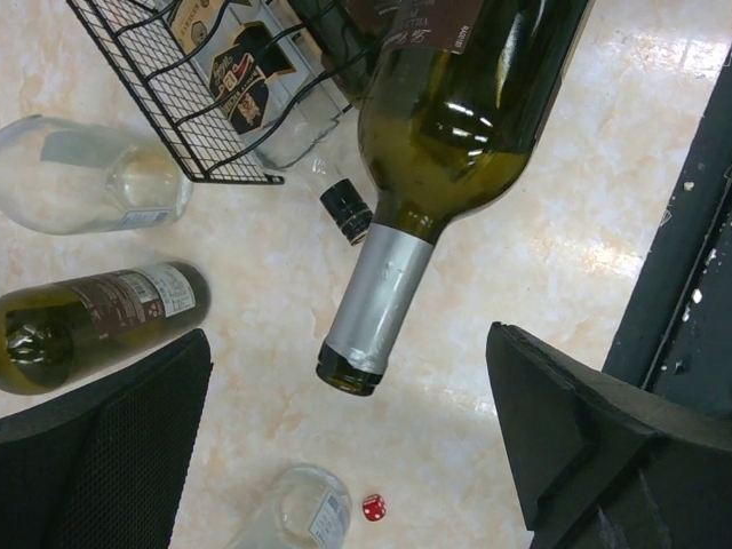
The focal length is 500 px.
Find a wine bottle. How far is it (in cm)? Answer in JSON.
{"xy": [74, 177], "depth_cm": 36.0}
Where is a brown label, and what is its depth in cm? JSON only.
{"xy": [432, 22], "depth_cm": 17.3}
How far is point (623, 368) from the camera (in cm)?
41.7
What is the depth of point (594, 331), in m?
0.414
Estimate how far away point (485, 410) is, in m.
0.447
